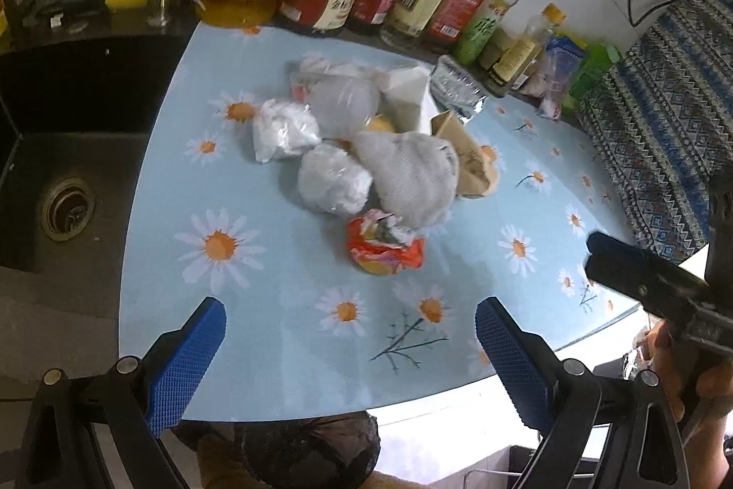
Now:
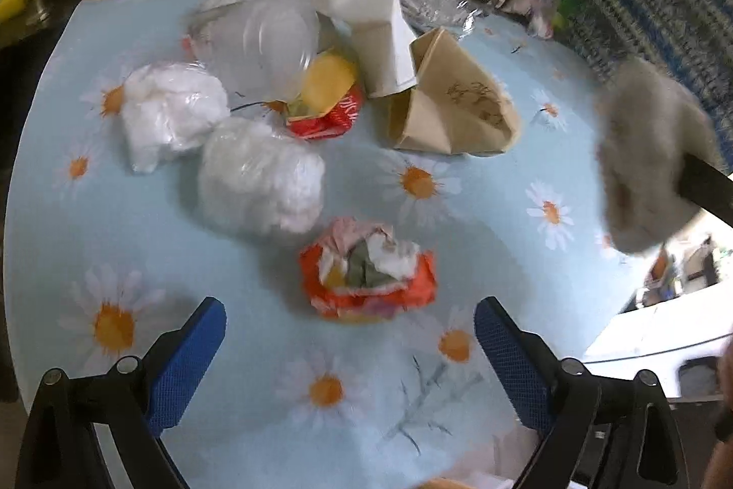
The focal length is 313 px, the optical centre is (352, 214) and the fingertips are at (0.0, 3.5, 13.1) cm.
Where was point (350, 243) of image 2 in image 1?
[379, 217]
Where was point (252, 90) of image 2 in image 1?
[335, 130]
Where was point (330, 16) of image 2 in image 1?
[385, 93]
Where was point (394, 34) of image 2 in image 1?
[422, 112]
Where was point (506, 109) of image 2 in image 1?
[487, 167]
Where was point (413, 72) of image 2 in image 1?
[430, 136]
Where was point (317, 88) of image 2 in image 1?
[371, 137]
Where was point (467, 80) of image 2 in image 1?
[464, 148]
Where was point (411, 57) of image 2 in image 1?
[430, 127]
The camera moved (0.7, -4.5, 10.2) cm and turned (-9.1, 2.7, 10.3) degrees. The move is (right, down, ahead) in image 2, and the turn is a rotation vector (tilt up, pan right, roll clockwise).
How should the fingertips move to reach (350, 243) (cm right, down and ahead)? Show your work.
Match in image 1: (379, 217)
Lens distortion: small
With the camera's turn undone = (379, 217) rotated by (9.1, -2.7, -10.3) degrees = (360, 164)
Parallax in y = 164 − 243 = -79 px
Pixels from centre = 164 − 214 = -50 px
Depth = (focal length × move down − pixels from centre × move ahead) ÷ parallax = (313 × (-4.5) − (-50) × 10.2) ÷ (-79) = (-1408.5 − (-510)) ÷ (-79) = -898.5 ÷ (-79) = 11.4 cm
Right of the camera = (x − centre x) × depth ÷ focal length = (350 − 352) × 11.4 ÷ 313 = -0.1 cm
Down from the camera = (y − centre y) × depth ÷ focal length = (243 − 214) × 11.4 ÷ 313 = 1.1 cm
From the fingertips = (right, down, depth) − fingertips = (-0.1, 1.1, 11.4) − (0.0, 3.5, 13.1) = (-0.1, -2.4, -1.7) cm
Is that point where the fingertips would close? no
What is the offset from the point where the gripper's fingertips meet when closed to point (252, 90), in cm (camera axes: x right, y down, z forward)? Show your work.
Match in image 1: (335, 130)
Lens distortion: too large to triangulate
Depth ≈ 13.9 cm
Right of the camera ≈ -4.9 cm
Down from the camera ≈ -6.1 cm
From the fingertips = (right, down, depth) − fingertips = (-4.9, -6.1, 13.9) − (0.0, 3.5, 13.1) = (-4.9, -9.6, 0.8) cm
Is that point where the fingertips would close? no
